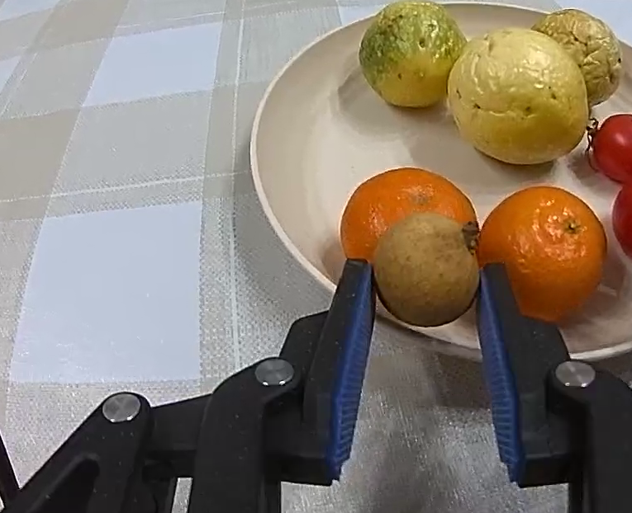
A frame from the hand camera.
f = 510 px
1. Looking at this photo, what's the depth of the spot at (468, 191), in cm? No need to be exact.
22 cm.
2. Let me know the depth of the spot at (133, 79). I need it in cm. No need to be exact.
30 cm.
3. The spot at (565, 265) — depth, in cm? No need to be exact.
15 cm.
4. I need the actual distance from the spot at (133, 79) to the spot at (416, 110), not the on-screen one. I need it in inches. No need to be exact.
7 in.
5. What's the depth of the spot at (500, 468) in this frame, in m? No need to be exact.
0.15 m.
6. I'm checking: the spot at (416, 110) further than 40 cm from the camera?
No.
